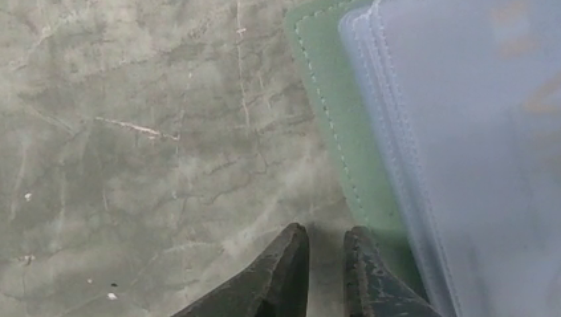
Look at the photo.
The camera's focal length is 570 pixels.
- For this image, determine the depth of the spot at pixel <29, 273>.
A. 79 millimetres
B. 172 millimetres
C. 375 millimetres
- B.
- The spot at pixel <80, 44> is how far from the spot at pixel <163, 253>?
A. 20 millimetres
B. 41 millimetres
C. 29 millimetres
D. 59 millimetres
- D.
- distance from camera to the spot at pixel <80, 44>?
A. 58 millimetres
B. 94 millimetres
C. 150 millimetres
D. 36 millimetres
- C.
